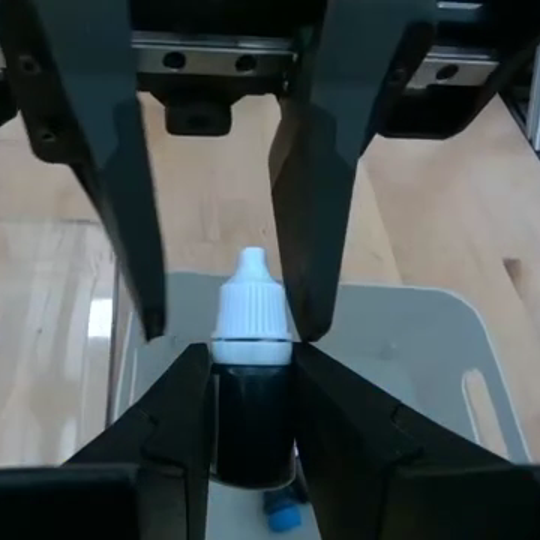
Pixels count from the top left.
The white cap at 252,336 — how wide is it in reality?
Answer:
0.014 metres
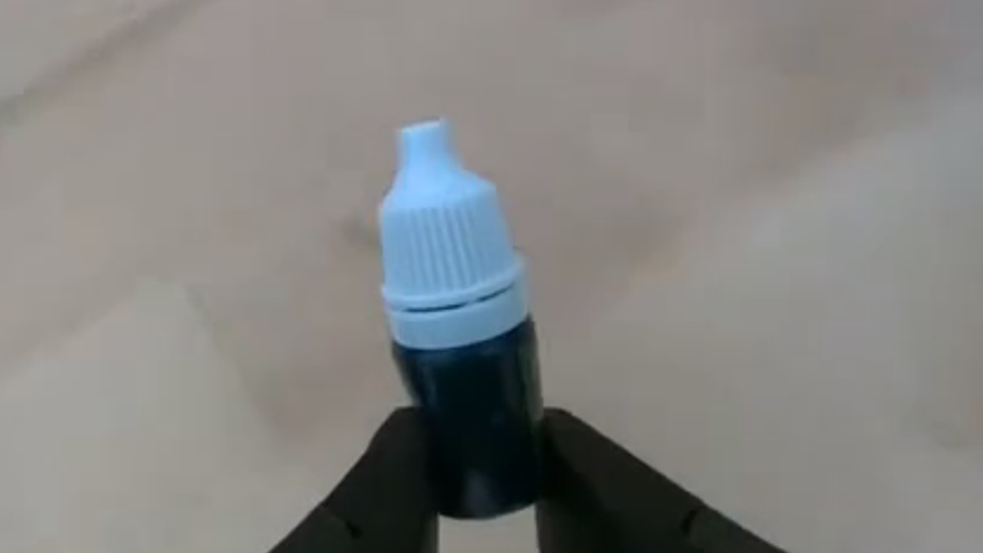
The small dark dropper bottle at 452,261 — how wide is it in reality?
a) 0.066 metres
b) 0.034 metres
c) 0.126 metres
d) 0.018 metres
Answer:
d)
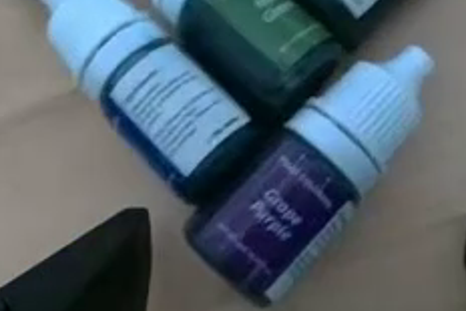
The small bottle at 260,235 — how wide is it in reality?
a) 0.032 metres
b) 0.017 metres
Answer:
b)
